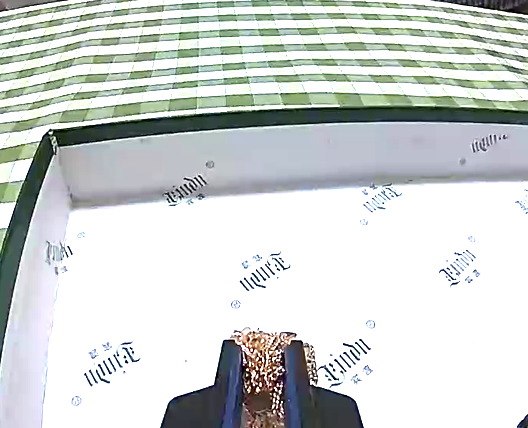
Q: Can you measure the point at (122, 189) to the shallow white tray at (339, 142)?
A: Approximately 84 mm.
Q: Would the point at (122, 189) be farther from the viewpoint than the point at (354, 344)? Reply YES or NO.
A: YES.
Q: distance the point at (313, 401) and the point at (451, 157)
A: Approximately 134 mm.
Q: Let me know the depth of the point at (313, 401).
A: Approximately 90 mm.
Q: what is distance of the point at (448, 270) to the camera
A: Approximately 162 mm.
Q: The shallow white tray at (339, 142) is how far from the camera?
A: Approximately 177 mm.
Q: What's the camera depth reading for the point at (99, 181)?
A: Approximately 173 mm.
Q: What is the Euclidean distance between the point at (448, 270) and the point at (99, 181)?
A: Approximately 134 mm.
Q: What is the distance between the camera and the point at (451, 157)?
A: Approximately 187 mm.
